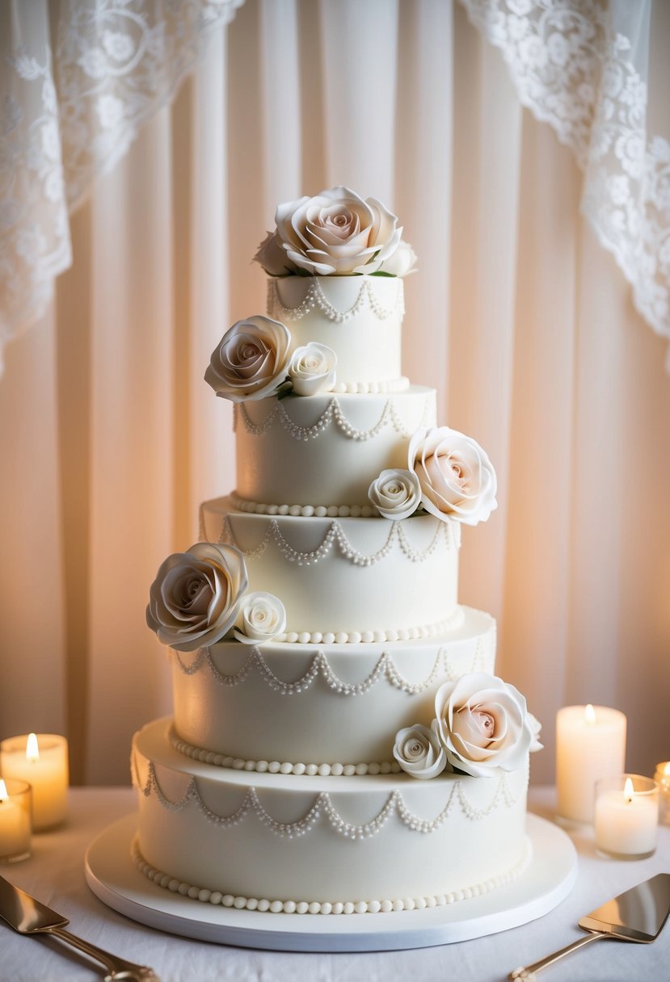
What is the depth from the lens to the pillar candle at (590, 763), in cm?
221.3
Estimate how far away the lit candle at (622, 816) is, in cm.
203.7
